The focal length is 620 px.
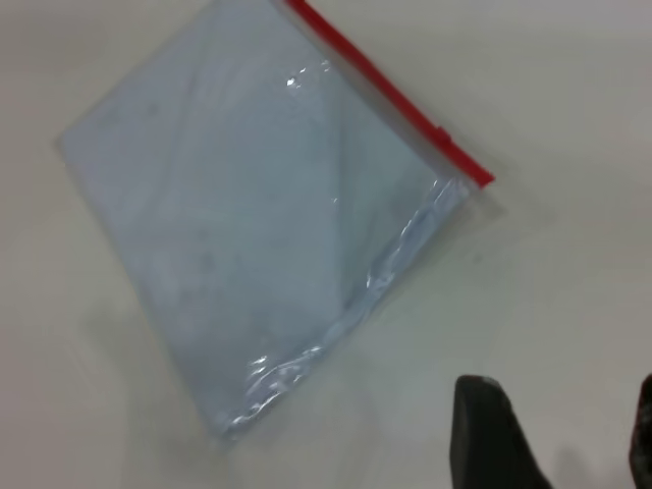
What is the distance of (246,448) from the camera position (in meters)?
0.360

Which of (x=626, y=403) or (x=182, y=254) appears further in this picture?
(x=182, y=254)

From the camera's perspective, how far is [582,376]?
31.3cm

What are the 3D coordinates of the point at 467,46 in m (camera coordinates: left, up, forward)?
(-0.095, 0.132, 0.404)

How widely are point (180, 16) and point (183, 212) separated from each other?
183 millimetres

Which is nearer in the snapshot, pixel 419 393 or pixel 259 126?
pixel 419 393

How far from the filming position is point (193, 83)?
1.549ft

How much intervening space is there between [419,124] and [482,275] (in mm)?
104

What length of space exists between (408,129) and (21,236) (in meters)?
0.312

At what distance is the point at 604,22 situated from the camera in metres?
0.377

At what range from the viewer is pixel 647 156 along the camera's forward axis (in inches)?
13.40

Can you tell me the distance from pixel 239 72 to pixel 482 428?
40.4 centimetres

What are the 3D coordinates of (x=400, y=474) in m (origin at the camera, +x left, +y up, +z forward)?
(-0.042, -0.117, 0.325)

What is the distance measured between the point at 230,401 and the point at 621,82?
11.62 inches

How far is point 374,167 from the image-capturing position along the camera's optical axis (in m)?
0.393

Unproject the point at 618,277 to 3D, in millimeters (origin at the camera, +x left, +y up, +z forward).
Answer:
(-154, -14, 323)

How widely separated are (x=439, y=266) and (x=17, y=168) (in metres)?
0.364

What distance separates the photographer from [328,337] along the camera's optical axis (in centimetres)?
36.5

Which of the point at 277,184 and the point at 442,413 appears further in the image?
the point at 277,184

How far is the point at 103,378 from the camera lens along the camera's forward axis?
1.375 ft

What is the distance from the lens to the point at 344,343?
0.361 meters
